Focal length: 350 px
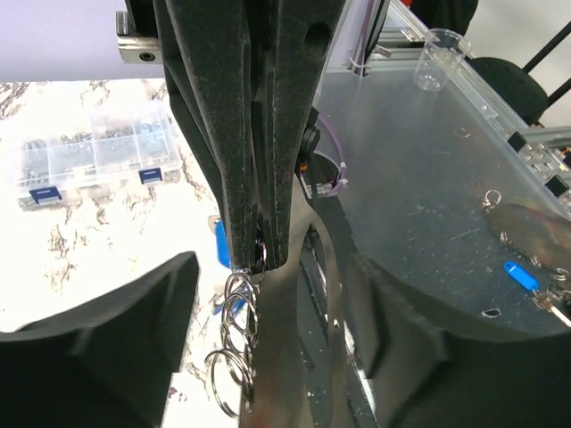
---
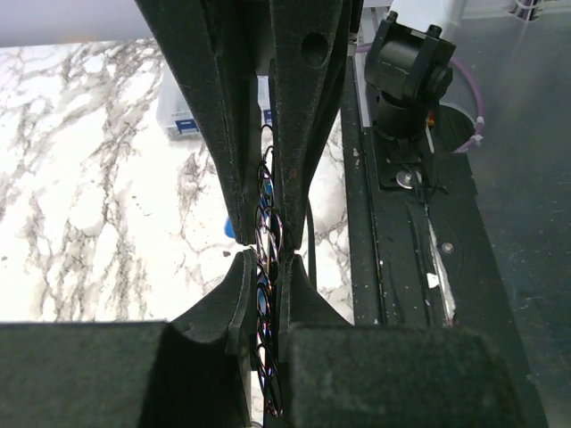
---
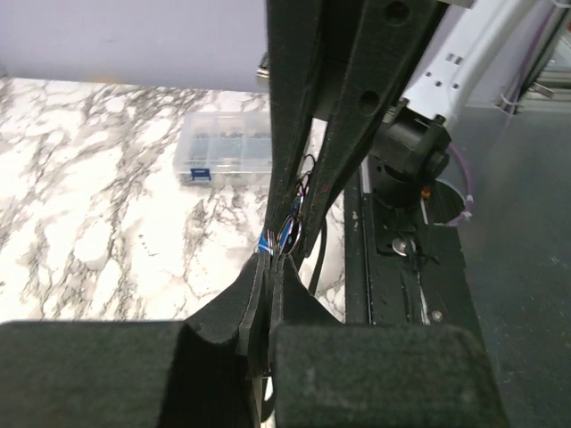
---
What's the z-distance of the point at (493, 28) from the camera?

approximately 36.3 centimeters

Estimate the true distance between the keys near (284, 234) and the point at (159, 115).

approximately 56.9 centimeters

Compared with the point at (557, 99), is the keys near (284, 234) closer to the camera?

yes

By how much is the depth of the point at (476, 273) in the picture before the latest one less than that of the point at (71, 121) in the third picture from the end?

13.6 centimeters

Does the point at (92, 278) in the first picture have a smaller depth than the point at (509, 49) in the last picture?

yes

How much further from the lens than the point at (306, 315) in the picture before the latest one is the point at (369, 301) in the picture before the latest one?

approximately 28.2 centimeters

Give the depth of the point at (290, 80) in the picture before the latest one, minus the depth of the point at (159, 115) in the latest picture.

-54.3 centimeters

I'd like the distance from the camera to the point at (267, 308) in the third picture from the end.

approximately 12.4 centimeters

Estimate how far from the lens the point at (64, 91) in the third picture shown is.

approximately 69.0 centimeters

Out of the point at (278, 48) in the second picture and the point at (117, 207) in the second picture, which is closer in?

the point at (278, 48) in the second picture

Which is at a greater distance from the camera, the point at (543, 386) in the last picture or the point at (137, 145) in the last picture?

the point at (137, 145) in the last picture

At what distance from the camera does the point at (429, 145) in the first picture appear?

approximately 61.4 centimeters

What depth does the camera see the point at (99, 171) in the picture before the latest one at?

approximately 48.4 centimeters

